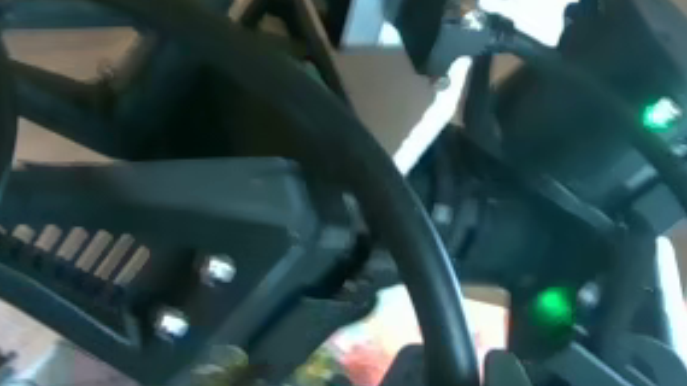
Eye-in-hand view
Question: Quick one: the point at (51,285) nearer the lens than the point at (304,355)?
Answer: yes

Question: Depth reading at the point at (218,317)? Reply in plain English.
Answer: The camera is separated from the point at (218,317) by 7.2 in.

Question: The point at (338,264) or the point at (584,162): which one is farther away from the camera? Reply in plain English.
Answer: Of the point at (338,264) and the point at (584,162), the more distant from the viewpoint is the point at (584,162).

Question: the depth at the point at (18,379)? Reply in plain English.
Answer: Looking through the camera, the point at (18,379) is about 27.5 in away.

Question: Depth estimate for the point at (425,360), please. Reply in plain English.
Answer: The z-distance from the camera to the point at (425,360) is 3.4 in.

